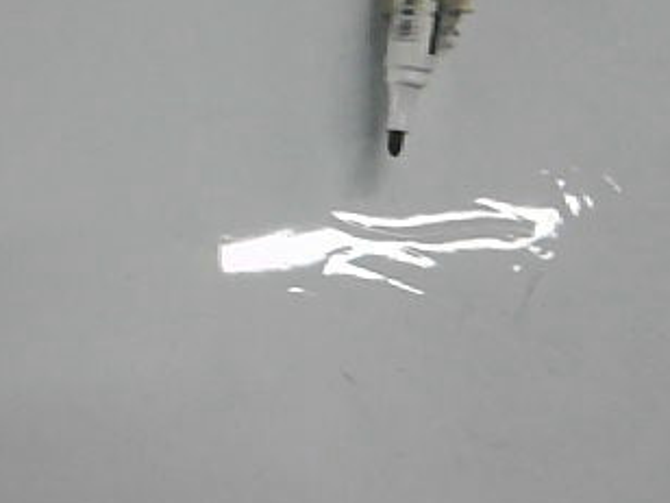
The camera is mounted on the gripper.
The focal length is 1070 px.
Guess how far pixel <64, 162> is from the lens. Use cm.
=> About 33.1 cm from the camera.
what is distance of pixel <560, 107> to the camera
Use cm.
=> It's 35.9 cm away.
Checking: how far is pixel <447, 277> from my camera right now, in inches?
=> Estimated at 13.8 in.
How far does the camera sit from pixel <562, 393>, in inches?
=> Looks like 14.0 in.
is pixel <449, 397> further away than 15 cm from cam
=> Yep.
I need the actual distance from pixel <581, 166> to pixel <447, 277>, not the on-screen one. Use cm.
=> That's roughly 5.6 cm.
